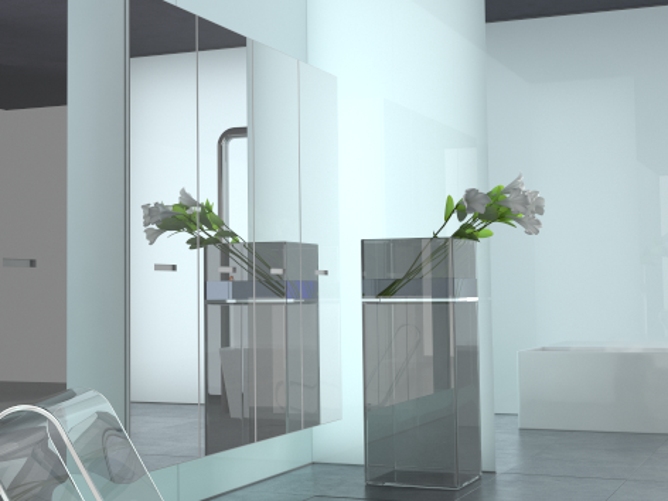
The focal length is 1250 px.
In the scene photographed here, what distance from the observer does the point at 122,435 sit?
389cm

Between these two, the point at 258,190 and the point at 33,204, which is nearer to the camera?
the point at 33,204

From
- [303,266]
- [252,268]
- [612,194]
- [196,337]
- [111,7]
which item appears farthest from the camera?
[612,194]

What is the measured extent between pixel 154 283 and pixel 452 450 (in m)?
2.53

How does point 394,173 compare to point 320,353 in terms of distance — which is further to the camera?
point 394,173

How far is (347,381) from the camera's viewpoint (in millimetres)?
8618

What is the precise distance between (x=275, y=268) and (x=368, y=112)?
1894mm

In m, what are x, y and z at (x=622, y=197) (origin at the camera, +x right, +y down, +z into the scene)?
(2.64, -0.50, 11.80)

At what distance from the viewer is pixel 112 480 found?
3.51 meters

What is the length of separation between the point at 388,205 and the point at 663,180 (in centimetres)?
410

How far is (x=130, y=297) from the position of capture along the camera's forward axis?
5578 millimetres

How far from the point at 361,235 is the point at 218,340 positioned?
239 centimetres

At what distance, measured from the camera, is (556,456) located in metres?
9.07

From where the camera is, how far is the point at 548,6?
11691 millimetres

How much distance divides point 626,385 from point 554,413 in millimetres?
643

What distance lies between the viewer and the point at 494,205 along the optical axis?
755cm

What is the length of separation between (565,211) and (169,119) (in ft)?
22.0

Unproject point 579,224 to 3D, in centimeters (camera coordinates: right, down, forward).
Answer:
(228, -25, 1193)

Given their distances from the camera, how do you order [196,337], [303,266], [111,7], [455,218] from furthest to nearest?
1. [455,218]
2. [303,266]
3. [196,337]
4. [111,7]

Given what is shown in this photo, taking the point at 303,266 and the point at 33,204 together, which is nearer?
the point at 33,204

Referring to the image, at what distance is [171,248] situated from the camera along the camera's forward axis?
5958 millimetres

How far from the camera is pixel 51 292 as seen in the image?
4979mm

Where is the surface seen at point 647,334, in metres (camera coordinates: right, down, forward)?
(2.83, 0.76, 11.69)
